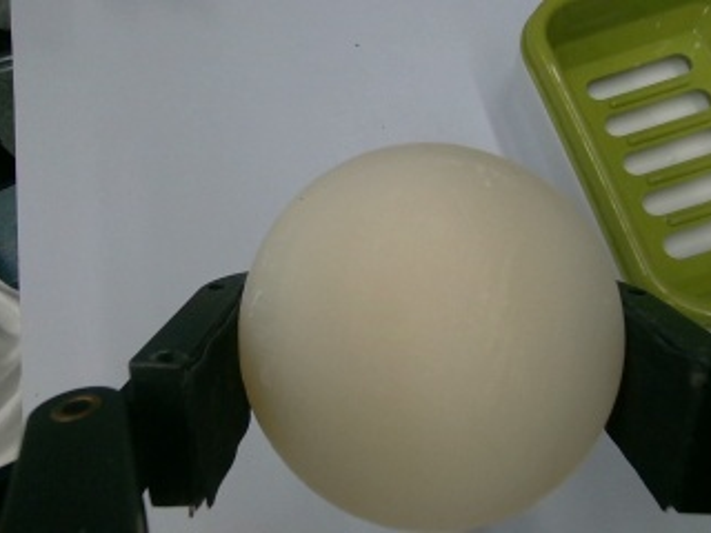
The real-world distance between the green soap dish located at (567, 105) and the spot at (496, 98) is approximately 4.9 cm.
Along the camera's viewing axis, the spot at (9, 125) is 103.9 cm out.
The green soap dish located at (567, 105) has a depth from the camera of 16.5 cm.
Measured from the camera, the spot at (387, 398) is 7.2 cm away.
